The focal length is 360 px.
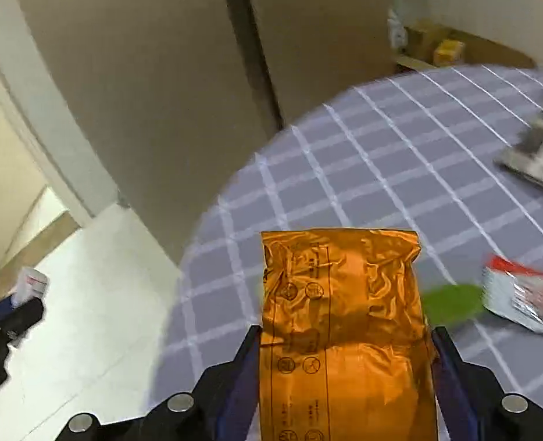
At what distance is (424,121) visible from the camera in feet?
0.933

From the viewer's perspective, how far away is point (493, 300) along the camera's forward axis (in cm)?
16.4

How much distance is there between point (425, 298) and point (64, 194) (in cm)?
167.2

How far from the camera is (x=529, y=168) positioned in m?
0.203

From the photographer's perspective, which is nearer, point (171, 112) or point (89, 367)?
point (171, 112)

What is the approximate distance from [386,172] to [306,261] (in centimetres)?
15.6

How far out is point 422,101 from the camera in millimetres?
305

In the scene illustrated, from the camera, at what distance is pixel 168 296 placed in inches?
45.50

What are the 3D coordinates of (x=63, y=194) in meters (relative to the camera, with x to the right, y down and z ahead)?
(-0.974, -0.130, 1.459)

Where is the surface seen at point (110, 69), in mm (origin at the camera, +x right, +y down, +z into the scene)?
(-356, -316, 659)

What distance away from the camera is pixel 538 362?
135 millimetres

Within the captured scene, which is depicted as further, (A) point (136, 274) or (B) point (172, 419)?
(A) point (136, 274)

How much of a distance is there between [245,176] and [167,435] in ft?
0.791

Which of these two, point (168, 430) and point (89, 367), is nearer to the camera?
point (168, 430)

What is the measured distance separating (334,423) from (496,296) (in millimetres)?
126

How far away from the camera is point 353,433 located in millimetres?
94

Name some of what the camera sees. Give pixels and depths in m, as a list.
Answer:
- orange wrapper [347,369]: 0.105 m
- counter [406,166]: 0.253 m

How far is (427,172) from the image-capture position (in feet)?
0.798
